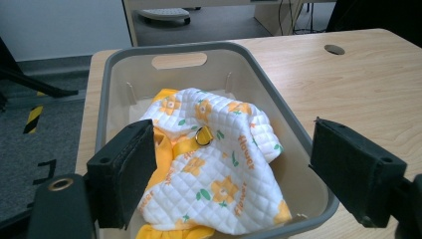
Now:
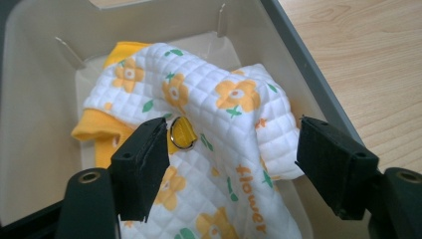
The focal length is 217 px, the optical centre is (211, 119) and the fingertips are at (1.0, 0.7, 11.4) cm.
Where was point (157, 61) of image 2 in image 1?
[191, 95]
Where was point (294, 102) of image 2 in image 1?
[272, 121]
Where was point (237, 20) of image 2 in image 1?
[238, 82]
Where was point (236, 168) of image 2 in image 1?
[238, 138]
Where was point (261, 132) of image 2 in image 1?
[252, 129]
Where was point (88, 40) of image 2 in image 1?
[143, 86]
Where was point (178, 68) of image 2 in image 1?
[205, 97]
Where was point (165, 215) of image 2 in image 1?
[192, 179]
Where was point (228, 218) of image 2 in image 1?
[232, 181]
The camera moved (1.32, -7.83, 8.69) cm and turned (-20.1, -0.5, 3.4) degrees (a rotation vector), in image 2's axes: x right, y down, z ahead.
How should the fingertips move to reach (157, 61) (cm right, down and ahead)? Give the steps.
Match in image 1: (191, 95)
Lens distortion: small
Without the rotation = (191, 95) rotated by (20.1, 0.5, -3.4) degrees = (187, 13)
Disparity in y = 13 - 61 = -48 px
Pixels from centre = 13 - 119 = -106 px
Depth = (focal length * move down - pixels from centre * move ahead) / disparity = (217 * (-7.83) - (-106) * 8.69) / (-48) = (-1699.11 - (-921.14)) / (-48) = -777.97 / (-48) = 16.2 cm
Right of the camera = (x - centre x) * depth / focal length = (157 - 211) * 16.2 / 217 = -4.0 cm
Down from the camera = (y - centre y) * depth / focal length = (61 - 119) * 16.2 / 217 = -4.3 cm
From the fingertips = (right, down, depth) - fingertips = (-4.0, -4.3, 16.2) - (1.0, 0.7, 11.4) = (-5.0, -5.0, 4.8) cm
Between the fingers? no
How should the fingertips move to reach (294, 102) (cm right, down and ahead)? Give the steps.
Match in image 1: (272, 121)
Lens distortion: small
Without the rotation = (272, 121) rotated by (20.1, 0.5, -3.4) degrees = (276, 38)
Disparity in y = 38 - 102 = -64 px
Pixels from centre = 38 - 119 = -81 px
Depth = (focal length * move down - pixels from centre * move ahead) / disparity = (217 * (-7.83) - (-81) * 8.69) / (-64) = (-1699.11 - (-703.89)) / (-64) = -995.22 / (-64) = 15.6 cm
Right of the camera = (x - centre x) * depth / focal length = (294 - 211) * 15.6 / 217 = 6.0 cm
Down from the camera = (y - centre y) * depth / focal length = (102 - 119) * 15.6 / 217 = -1.2 cm
From the fingertips = (right, down, depth) - fingertips = (6.0, -1.2, 15.6) - (1.0, 0.7, 11.4) = (5.0, -1.9, 4.2) cm
Between the fingers? no
